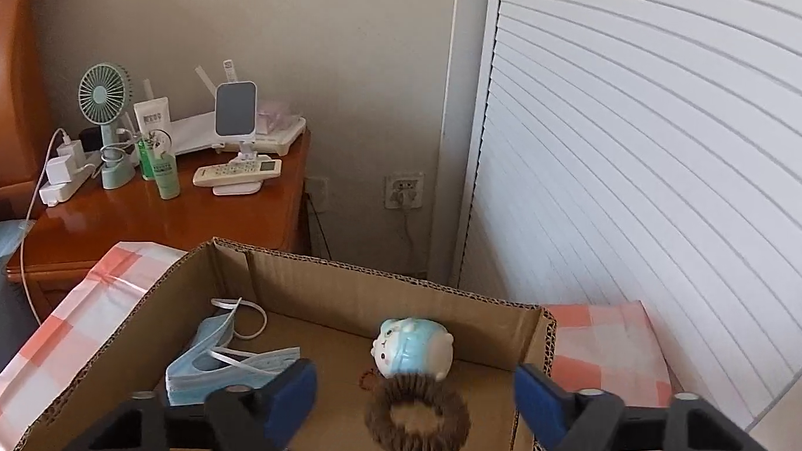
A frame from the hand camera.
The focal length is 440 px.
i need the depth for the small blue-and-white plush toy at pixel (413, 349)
The depth is 10.0 inches.

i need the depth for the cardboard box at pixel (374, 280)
The depth is 11.0 inches.

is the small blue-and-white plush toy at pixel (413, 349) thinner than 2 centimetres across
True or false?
False.

